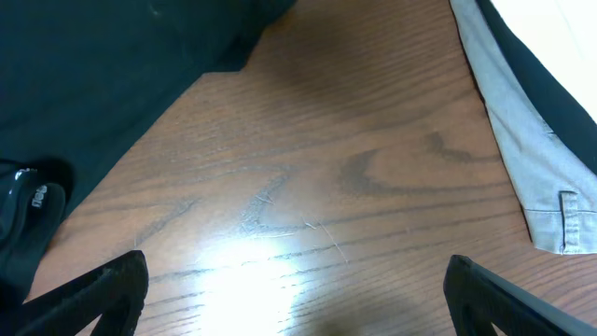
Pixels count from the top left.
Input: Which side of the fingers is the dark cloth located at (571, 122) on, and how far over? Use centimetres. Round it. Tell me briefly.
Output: Maybe 21 cm right.
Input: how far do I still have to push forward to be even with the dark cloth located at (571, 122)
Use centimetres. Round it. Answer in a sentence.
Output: The dark cloth located at (571, 122) is 15 cm ahead.
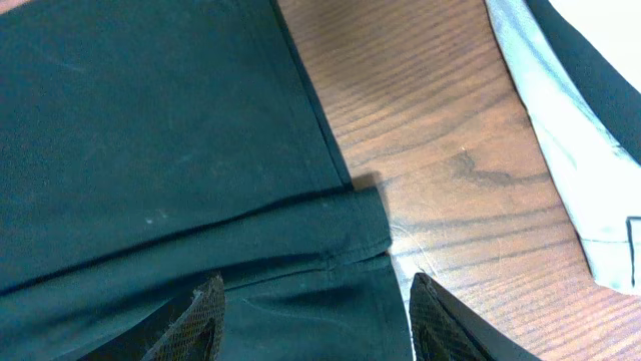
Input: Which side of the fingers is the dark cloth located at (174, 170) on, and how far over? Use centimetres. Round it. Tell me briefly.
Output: Maybe 10 cm left.
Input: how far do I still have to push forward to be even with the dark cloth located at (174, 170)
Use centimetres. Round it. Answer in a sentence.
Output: The dark cloth located at (174, 170) is 14 cm ahead.
